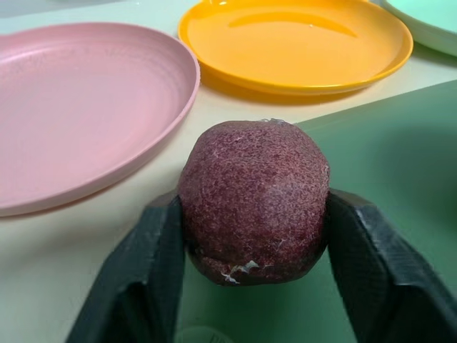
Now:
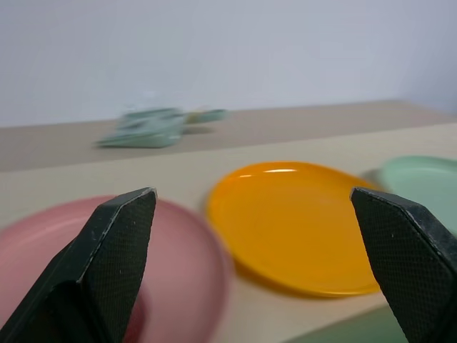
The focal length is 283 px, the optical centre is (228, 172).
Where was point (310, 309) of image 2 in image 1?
[283, 109]
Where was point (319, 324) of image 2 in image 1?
[291, 119]
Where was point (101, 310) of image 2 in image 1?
on the gripper
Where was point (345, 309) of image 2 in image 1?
[320, 108]
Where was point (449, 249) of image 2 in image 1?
on the gripper
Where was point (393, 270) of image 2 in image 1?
on the gripper
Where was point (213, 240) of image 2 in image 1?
[180, 52]
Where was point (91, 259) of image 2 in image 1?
on the gripper
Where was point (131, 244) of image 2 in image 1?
on the gripper
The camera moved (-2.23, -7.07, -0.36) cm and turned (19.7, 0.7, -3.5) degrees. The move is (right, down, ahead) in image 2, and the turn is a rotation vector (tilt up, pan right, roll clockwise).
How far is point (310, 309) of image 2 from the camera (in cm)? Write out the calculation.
Match in image 1: (283, 109)
Lens distortion: small
With the camera's turn undone = (283, 109) rotated by (-19.7, -0.7, 3.5) degrees = (279, 211)
Parallax in y = 211 - 309 = -98 px
Pixels from centre = 211 - 172 = 39 px
Depth = (focal length × move down - pixels from centre × move ahead) / parallax = (283 × (-7.07) - 39 × (-0.36)) / (-98) = (-2000.81 - (-14.04)) / (-98) = -1986.77 / (-98) = 20.3 cm
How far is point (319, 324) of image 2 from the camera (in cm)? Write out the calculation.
Match in image 1: (291, 119)
Lens distortion: small
With the camera's turn undone = (291, 119) rotated by (-19.7, -0.7, 3.5) degrees = (287, 221)
Parallax in y = 221 - 324 = -103 px
Pixels from centre = 221 - 172 = 49 px
Depth = (focal length × move down - pixels from centre × move ahead) / parallax = (283 × (-7.07) - 49 × (-0.36)) / (-103) = (-2000.81 - (-17.64)) / (-103) = -1983.17 / (-103) = 19.3 cm
